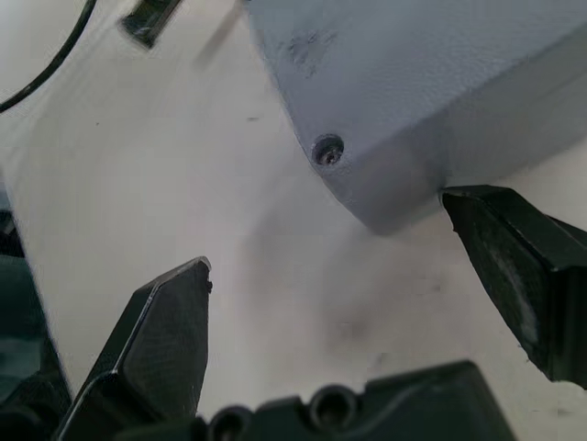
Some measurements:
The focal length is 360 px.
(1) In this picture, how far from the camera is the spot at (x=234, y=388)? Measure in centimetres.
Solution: Approximately 10.7 centimetres
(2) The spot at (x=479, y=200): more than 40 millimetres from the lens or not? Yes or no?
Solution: Yes
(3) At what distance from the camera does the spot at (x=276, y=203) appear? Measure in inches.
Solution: Approximately 5.1 inches
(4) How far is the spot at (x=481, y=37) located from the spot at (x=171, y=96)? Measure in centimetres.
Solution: Approximately 13.7 centimetres
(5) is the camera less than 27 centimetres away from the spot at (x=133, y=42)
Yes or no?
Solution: Yes
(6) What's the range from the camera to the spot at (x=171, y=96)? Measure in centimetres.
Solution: Approximately 16.6 centimetres
